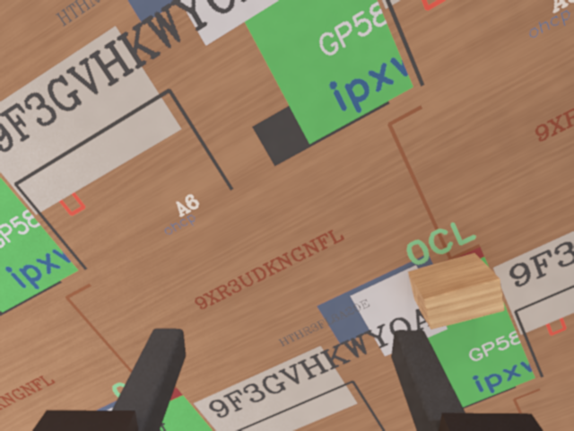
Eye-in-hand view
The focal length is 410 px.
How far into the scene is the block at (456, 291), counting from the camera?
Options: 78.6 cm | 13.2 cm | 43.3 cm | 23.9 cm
23.9 cm
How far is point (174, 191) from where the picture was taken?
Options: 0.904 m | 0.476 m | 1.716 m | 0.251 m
0.251 m
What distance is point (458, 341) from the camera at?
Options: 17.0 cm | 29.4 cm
29.4 cm
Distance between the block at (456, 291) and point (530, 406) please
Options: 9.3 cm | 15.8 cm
15.8 cm
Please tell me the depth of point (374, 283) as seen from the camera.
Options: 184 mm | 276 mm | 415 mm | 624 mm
276 mm
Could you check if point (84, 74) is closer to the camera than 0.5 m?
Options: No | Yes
Yes
